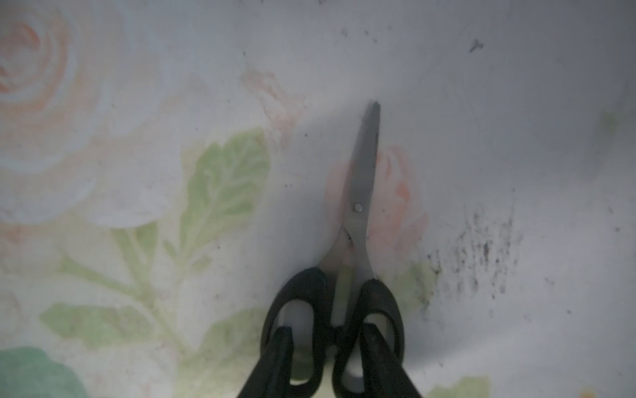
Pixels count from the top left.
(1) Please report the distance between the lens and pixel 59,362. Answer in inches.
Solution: Approximately 4 inches.
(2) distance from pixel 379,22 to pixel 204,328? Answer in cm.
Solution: Approximately 14 centimetres.
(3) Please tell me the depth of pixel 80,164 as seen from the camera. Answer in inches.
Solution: Approximately 4 inches.
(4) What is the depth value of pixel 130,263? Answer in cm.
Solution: Approximately 9 centimetres.
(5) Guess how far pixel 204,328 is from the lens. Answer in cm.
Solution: Approximately 10 centimetres.
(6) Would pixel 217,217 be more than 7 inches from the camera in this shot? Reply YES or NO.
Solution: NO.
